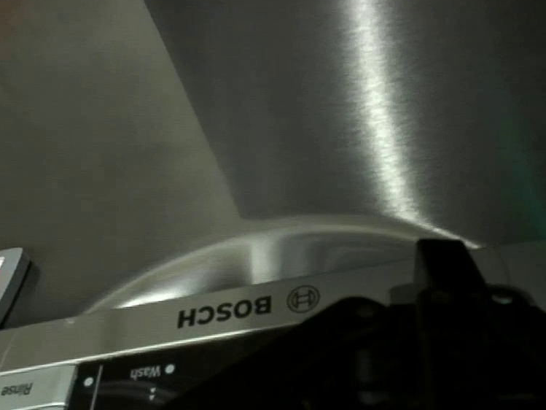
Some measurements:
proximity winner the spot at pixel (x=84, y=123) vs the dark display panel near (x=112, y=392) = the dark display panel near (x=112, y=392)
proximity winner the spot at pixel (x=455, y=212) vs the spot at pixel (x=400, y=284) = the spot at pixel (x=400, y=284)
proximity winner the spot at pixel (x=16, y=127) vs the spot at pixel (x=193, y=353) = the spot at pixel (x=193, y=353)
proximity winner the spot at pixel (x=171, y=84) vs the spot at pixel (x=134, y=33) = the spot at pixel (x=171, y=84)
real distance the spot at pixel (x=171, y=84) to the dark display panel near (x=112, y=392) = 25.5 centimetres
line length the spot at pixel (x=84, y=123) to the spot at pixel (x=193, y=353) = 24.0 centimetres
